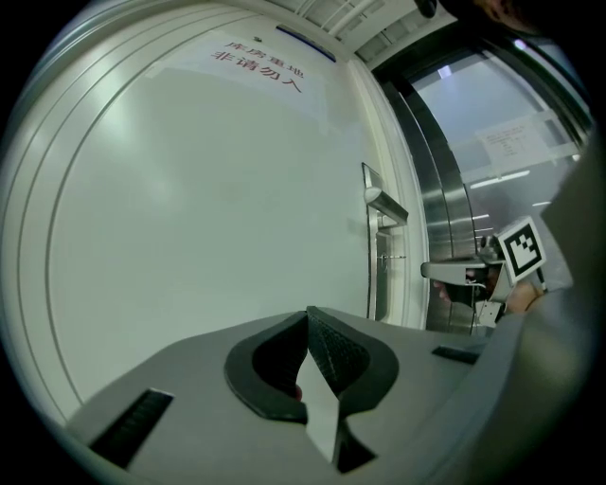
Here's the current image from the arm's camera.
In this image, the depth of the point at (419, 278) is roughly 278 millimetres.
The plate located at (373, 177) is at a depth of 283 millimetres.
By my estimate, the point at (312, 265) is 174 millimetres from the camera.
The depth offset of the point at (317, 299) relative to the point at (274, 281) is 28 millimetres.
